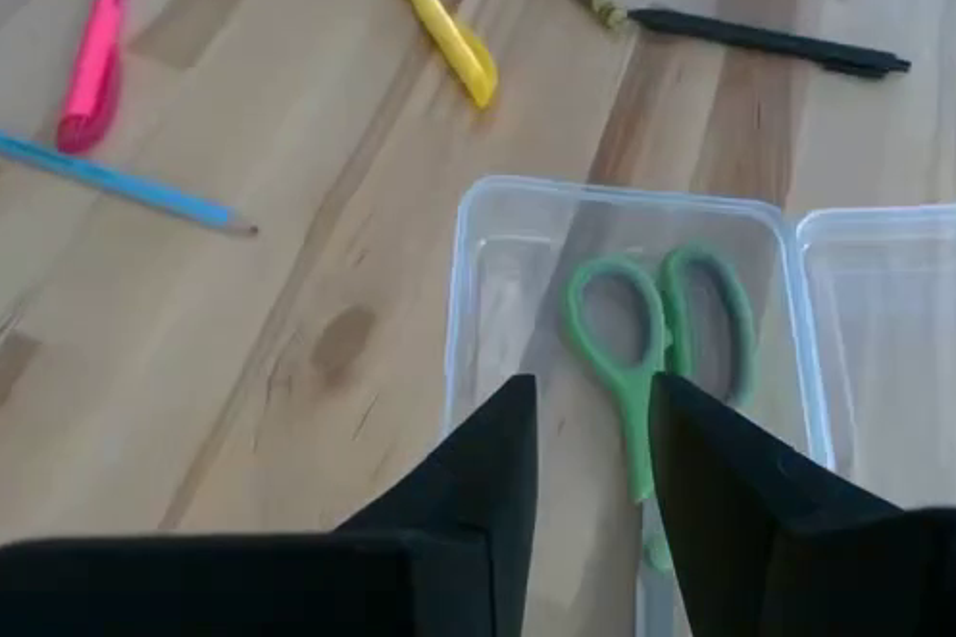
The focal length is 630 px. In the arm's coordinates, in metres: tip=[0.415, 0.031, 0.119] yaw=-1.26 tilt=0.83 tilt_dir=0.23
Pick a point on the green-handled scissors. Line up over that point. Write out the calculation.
Green-handled scissors: at (662, 291)
Where the gripper would land: (527, 506)
Error right in the image ≈ 0.054 m
Error up in the image ≈ 0.082 m
Image right, in the arm's axes = (cos(yaw), sin(yaw)) = (cos(-1.26), sin(-1.26)) = (0.306, -0.952)
Image up, in the arm's axes = (-sin(yaw), cos(yaw)) = (0.952, 0.306)
Move = error right × image right + error up × image up = 0.054 × (0.306, -0.952) + 0.082 × (0.952, 0.306) = (0.095, -0.026) m
New position = tip + move = (0.415, 0.031) + (0.095, -0.026) = (0.510, 0.005) m
Length of the move = √(0.095² + (-0.026)²) = 0.098 m
Already lined up (within 0.02 m)? 0.098 ≥ 0.02, so no
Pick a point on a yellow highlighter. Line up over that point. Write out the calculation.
Yellow highlighter: at (466, 52)
Where the gripper would land: (527, 506)
Error right in the image ≈ -0.031 m
Error up in the image ≈ 0.194 m
Image right, in the arm's axes = (cos(yaw), sin(yaw)) = (cos(-1.26), sin(-1.26)) = (0.306, -0.952)
Image up, in the arm's axes = (-sin(yaw), cos(yaw)) = (0.952, 0.306)
Move = error right × image right + error up × image up = -0.031 × (0.306, -0.952) + 0.194 × (0.952, 0.306) = (0.175, 0.089) m
New position = tip + move = (0.415, 0.031) + (0.175, 0.089) = (0.590, 0.120) m
Length of the move = √(0.175² + 0.089²) = 0.196 m
Already lined up (within 0.02 m)? 0.196 ≥ 0.02, so no
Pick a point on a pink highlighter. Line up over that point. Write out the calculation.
Pink highlighter: at (89, 108)
Where the gripper would land: (527, 506)
Error right in the image ≈ -0.183 m
Error up in the image ≈ 0.148 m
Image right, in the arm's axes = (cos(yaw), sin(yaw)) = (cos(-1.26), sin(-1.26)) = (0.306, -0.952)
Image up, in the arm's axes = (-sin(yaw), cos(yaw)) = (0.952, 0.306)
Move = error right × image right + error up × image up = -0.183 × (0.306, -0.952) + 0.148 × (0.952, 0.306) = (0.085, 0.220) m
New position = tip + move = (0.415, 0.031) + (0.085, 0.220) = (0.500, 0.251) m
Length of the move = √(0.085² + 0.220²) = 0.236 m
Already lined up (within 0.02 m)? 0.236 ≥ 0.02, so no
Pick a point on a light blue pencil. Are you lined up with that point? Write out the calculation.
Light blue pencil: at (158, 195)
Where the gripper would land: (527, 506)
Error right in the image ≈ -0.150 m
Error up in the image ≈ 0.114 m
Image right, in the arm's axes = (cos(yaw), sin(yaw)) = (cos(-1.26), sin(-1.26)) = (0.306, -0.952)
Image up, in the arm's axes = (-sin(yaw), cos(yaw)) = (0.952, 0.306)
Move = error right × image right + error up × image up = -0.150 × (0.306, -0.952) + 0.114 × (0.952, 0.306) = (0.063, 0.178) m
New position = tip + move = (0.415, 0.031) + (0.063, 0.178) = (0.478, 0.209) m
Length of the move = √(0.063² + 0.178²) = 0.189 m
Lined up (within 0.02 m)? 0.189 ≥ 0.02, so no
